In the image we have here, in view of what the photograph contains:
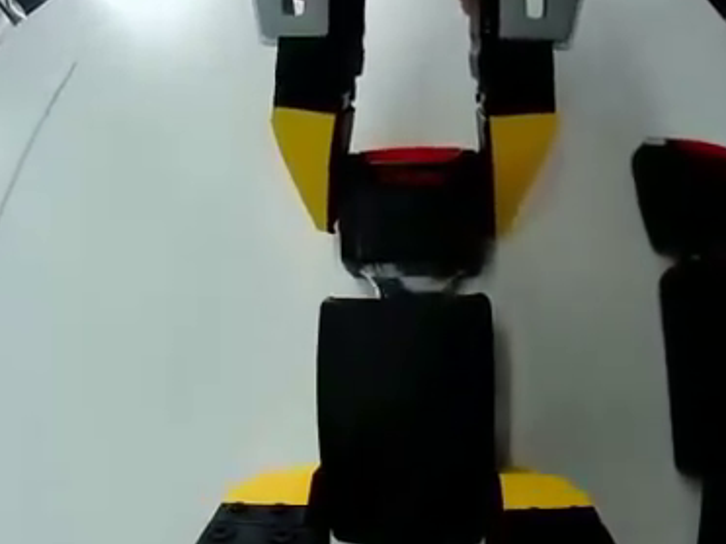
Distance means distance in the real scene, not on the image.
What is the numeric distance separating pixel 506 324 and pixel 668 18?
237 millimetres

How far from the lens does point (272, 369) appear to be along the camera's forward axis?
0.139 m

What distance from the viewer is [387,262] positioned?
12.9 cm

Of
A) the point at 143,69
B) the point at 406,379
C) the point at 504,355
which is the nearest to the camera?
the point at 406,379

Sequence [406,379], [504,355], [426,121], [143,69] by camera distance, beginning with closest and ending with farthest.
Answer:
[406,379] < [504,355] < [426,121] < [143,69]

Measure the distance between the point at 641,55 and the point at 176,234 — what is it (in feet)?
0.826

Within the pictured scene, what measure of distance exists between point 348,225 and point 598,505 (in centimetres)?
12.6

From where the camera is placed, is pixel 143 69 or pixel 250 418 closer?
pixel 250 418

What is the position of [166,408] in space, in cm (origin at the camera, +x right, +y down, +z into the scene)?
(-7.7, 5.2, 14.1)

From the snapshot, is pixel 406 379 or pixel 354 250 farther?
pixel 354 250

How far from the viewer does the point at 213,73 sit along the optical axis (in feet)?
0.678

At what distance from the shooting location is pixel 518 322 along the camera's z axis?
0.130 metres

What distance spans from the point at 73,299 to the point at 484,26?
0.210m

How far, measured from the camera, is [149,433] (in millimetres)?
139

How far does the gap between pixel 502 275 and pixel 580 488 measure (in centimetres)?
7.8

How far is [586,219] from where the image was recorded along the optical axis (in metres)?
0.138

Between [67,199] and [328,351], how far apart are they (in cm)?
19.9

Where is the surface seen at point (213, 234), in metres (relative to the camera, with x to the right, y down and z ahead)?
(-0.063, -0.015, 0.164)

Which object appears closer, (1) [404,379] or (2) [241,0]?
(1) [404,379]

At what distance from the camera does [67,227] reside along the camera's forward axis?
7.40 inches

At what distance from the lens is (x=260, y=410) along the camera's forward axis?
13.5cm

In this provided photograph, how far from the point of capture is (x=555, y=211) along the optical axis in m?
0.141

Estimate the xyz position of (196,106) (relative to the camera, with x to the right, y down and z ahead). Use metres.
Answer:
(-0.092, -0.089, 0.198)
